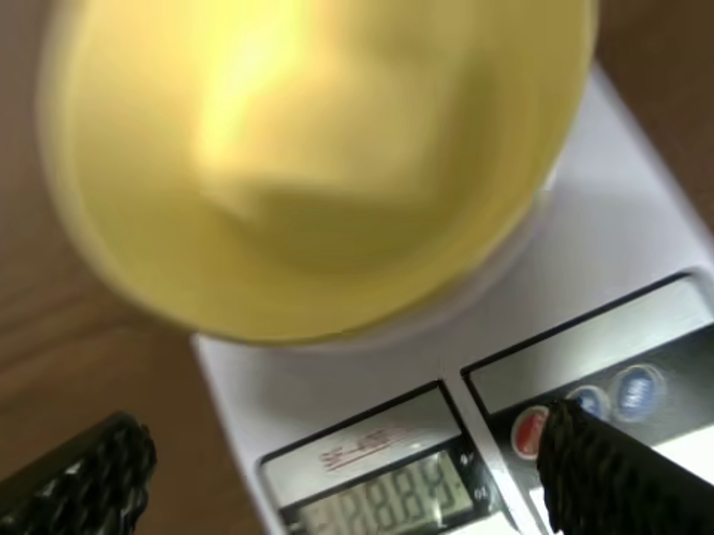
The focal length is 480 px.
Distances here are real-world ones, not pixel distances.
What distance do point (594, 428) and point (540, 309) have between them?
5.8cm

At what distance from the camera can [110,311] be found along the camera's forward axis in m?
0.21

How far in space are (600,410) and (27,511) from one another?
13.2 centimetres

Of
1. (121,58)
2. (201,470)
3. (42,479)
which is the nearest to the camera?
(42,479)

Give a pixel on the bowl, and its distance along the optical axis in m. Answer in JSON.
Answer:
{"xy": [311, 164], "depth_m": 0.144}

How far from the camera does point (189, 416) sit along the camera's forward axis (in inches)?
7.50

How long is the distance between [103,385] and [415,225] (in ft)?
0.52

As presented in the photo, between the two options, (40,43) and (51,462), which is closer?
(51,462)

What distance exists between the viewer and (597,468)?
7.6 cm

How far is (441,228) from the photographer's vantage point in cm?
12.8

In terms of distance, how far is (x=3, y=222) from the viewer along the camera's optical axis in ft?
0.77

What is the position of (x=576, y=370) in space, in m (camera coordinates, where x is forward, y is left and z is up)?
(0.135, -0.061, -0.029)

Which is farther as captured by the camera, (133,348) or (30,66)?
(30,66)

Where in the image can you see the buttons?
(586, 404)

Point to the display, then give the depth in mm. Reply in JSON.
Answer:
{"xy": [386, 483], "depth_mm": 147}

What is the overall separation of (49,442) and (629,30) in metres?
0.28

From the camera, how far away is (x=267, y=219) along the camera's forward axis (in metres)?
0.14

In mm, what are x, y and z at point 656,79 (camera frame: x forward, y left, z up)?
(156, -96, 61)

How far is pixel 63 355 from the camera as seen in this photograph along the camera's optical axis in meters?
0.21

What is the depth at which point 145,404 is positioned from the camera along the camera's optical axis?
0.20 metres

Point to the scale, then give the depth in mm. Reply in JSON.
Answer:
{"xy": [580, 283], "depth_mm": 137}
